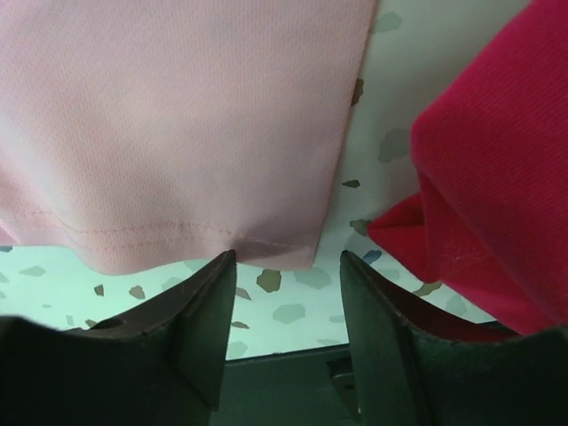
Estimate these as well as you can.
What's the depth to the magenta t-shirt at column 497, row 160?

6.0 cm

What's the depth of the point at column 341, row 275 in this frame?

14.9 cm

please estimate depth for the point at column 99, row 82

11.1 cm

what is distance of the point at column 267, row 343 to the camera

20.2 cm

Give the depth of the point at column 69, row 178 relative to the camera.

13.0 cm

